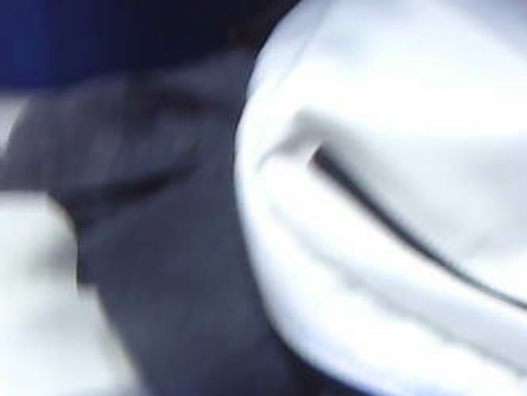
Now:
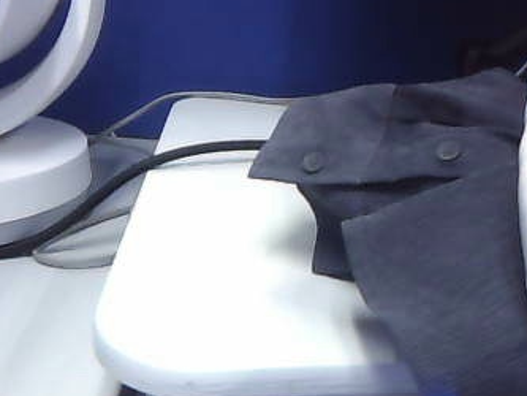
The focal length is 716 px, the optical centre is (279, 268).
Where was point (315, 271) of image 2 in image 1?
[80, 286]
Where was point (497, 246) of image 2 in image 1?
[234, 238]
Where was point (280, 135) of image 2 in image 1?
[15, 143]
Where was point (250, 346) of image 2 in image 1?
[1, 383]
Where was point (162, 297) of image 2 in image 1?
out of view
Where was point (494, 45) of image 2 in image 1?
[255, 20]
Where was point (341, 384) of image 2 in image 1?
out of view
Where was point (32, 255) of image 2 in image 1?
out of view
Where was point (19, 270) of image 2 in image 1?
out of view
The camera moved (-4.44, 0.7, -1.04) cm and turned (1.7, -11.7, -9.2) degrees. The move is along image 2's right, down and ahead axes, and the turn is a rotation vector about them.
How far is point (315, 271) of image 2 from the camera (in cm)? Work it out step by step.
Match in image 1: (80, 286)
Lens distortion: small
With the camera's turn undone = (80, 286) rotated by (-1.7, 11.7, 9.2) degrees = (228, 287)
Parallax in x = 228 - 315 = -87 px
Pixels from centre = 228 - 279 = -51 px
Depth = (focal length · move right - pixels from centre · move ahead) / parallax = (716 · (-4.44) - (-51) · (-1.04)) / (-87) = (-3179.04 - 53.04) / (-87) = -3232.08 / (-87) = 37.2 cm
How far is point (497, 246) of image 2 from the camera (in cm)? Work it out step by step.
Match in image 1: (234, 238)
Lens distortion: small
With the camera's turn undone = (234, 238) rotated by (-1.7, 11.7, 9.2) degrees = (384, 264)
Parallax in x = 384 - 497 = -113 px
Pixels from centre = 384 - 279 = 105 px
Depth = (focal length · move right - pixels from centre · move ahead) / parallax = (716 · (-4.44) - 105 · (-1.04)) / (-113) = (-3179.04 - (-109.2)) / (-113) = -3069.84 / (-113) = 27.2 cm
